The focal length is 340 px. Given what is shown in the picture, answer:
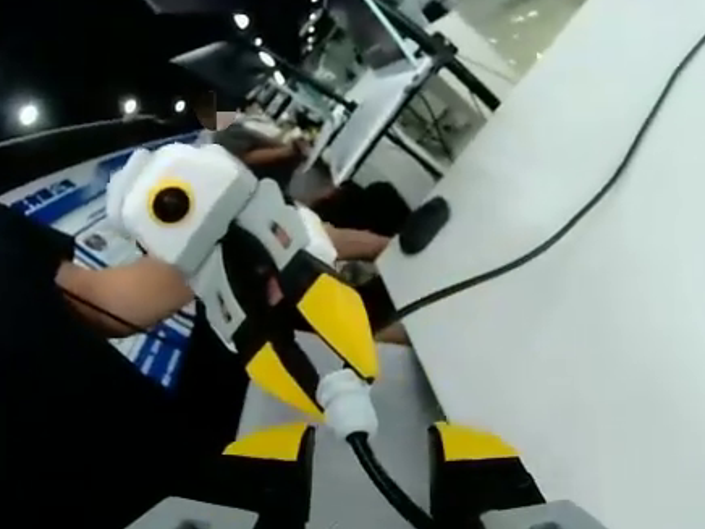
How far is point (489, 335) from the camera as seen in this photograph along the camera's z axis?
30.2cm

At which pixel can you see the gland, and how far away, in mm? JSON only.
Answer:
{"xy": [346, 408], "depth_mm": 126}

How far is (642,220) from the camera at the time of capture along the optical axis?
207 millimetres

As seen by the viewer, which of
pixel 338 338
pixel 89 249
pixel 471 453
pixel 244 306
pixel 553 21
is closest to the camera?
pixel 471 453

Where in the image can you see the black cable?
(384, 481)

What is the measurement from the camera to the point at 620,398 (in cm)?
16.3

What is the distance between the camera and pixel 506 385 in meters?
0.255

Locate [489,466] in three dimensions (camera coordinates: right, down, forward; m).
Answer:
(0.035, 0.052, 0.071)

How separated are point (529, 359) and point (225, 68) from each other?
1349mm

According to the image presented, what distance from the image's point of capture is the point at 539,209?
32.7 centimetres

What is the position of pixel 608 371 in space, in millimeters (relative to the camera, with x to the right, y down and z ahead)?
(179, 75, 182)

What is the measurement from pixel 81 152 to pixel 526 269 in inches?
125.80

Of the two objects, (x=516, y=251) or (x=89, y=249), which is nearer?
(x=516, y=251)

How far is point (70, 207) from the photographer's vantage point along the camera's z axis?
5.627 ft

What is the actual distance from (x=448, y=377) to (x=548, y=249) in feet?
0.522

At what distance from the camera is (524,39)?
231.9cm

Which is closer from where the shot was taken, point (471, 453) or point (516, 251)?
point (471, 453)

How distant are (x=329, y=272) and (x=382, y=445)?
0.689ft

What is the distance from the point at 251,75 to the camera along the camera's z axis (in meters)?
1.217
